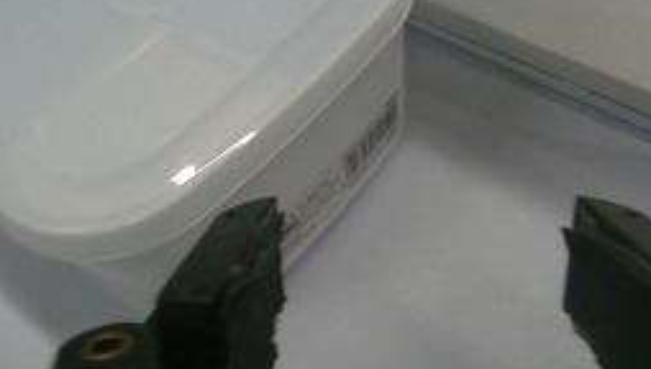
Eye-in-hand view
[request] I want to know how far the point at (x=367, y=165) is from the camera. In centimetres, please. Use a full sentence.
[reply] The distance from the camera to the point at (x=367, y=165) is 17.3 cm.
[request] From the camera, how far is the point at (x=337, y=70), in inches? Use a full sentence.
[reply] Relative to the camera, the point at (x=337, y=70) sits at a depth of 5.3 in.
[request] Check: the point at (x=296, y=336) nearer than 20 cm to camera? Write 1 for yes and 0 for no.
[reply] 1
